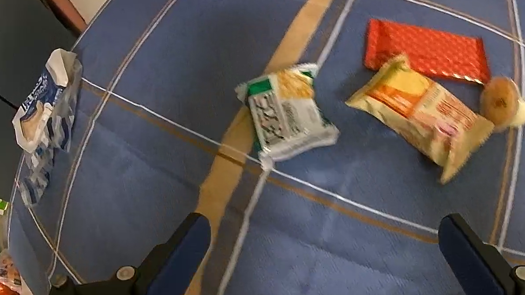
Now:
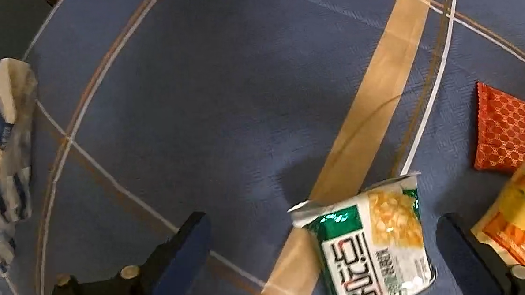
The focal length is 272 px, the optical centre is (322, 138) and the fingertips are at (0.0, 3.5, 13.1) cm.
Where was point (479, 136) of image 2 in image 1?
[369, 48]
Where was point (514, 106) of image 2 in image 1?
[402, 28]
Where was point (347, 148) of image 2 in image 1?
[275, 63]
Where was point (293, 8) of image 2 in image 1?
out of view
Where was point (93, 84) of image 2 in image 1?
[127, 59]
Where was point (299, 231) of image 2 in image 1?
[243, 106]
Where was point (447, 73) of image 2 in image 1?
[349, 18]
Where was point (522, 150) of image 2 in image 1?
[410, 54]
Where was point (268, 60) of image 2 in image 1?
[234, 27]
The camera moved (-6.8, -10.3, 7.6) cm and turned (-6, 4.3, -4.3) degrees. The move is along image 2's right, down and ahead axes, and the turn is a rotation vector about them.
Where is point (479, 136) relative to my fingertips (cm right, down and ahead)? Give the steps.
In image 1: (369, 48)
Lens distortion: too large to triangulate
Depth ≈ 15.4 cm
Right of the camera ≈ 10.1 cm
Down from the camera ≈ -0.1 cm
Offset = (right, down, depth) - fingertips = (10.1, -0.1, 15.4) - (0.0, 3.5, 13.1) = (10.1, -3.6, 2.3) cm
Between the fingers? no
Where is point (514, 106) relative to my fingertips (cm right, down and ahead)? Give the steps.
In image 1: (402, 28)
Lens distortion: too large to triangulate
Depth ≈ 15.7 cm
Right of the camera ≈ 13.6 cm
Down from the camera ≈ -2.2 cm
Offset = (right, down, depth) - fingertips = (13.6, -2.2, 15.7) - (0.0, 3.5, 13.1) = (13.6, -5.7, 2.6) cm
Between the fingers? no
